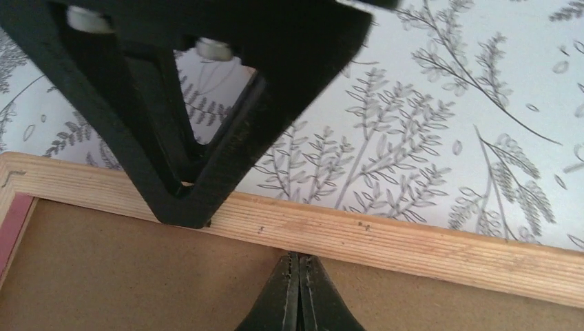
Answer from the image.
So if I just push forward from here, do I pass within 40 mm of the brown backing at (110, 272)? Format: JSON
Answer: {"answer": false}
